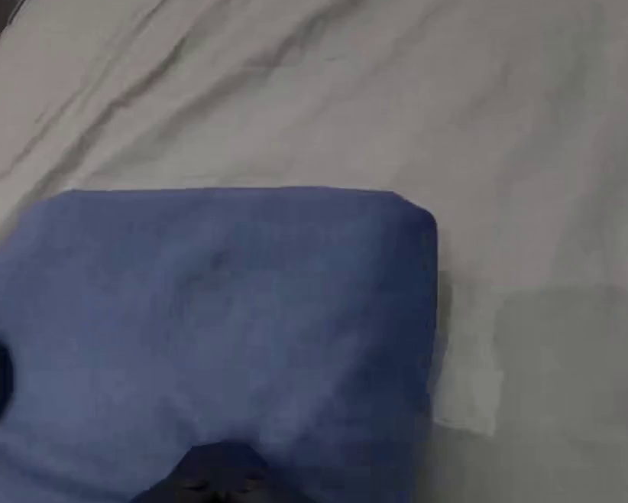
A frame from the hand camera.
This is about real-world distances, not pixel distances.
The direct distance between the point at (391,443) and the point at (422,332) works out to three centimetres.
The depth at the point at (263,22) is twenty-five centimetres.
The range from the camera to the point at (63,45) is forty-six centimetres.
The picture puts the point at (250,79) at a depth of twenty-two centimetres.
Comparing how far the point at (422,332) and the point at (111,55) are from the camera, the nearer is the point at (422,332).
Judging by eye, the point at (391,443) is eleven centimetres from the camera.
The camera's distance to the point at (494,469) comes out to eleven centimetres.
